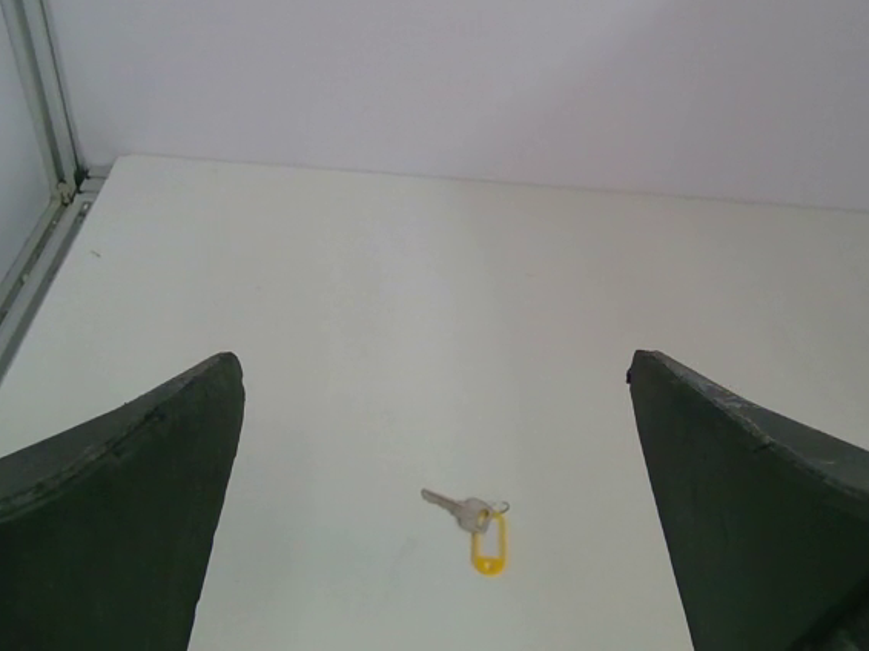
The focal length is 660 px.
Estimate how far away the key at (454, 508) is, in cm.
46.5
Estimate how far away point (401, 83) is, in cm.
71.8
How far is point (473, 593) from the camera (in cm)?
42.8
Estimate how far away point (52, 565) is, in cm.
7.6
